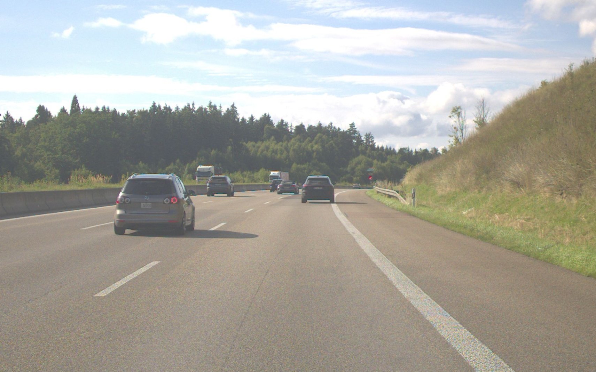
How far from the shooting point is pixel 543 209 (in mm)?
38362

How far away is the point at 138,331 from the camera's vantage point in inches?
454

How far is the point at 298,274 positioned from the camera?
721 inches

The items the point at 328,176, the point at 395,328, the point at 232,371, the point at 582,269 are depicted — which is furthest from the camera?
the point at 328,176

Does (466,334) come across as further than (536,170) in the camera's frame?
No

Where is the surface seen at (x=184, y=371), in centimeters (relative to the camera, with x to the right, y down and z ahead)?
(-88, 143, 923)

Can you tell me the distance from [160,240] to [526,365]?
60.0 ft

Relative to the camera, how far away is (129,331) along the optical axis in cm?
1161

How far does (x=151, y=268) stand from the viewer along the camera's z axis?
62.6 feet

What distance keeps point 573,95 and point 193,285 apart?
2557 inches

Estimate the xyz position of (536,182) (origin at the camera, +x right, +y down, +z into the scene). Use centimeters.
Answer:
(882, -14, 4408)

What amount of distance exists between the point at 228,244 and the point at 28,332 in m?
14.4

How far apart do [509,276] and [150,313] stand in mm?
6979

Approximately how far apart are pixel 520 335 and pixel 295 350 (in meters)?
2.39

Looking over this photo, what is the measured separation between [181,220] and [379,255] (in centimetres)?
708

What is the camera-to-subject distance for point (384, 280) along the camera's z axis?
57.0 feet

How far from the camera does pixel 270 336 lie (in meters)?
11.2

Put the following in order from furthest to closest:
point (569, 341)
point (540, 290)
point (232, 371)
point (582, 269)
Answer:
point (582, 269), point (540, 290), point (569, 341), point (232, 371)

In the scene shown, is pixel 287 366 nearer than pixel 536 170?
Yes

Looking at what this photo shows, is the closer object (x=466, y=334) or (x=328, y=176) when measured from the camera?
(x=466, y=334)

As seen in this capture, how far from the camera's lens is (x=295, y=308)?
13563 mm

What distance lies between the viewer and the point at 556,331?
11809 mm

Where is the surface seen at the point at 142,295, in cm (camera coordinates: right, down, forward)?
(-196, 137, 1499)
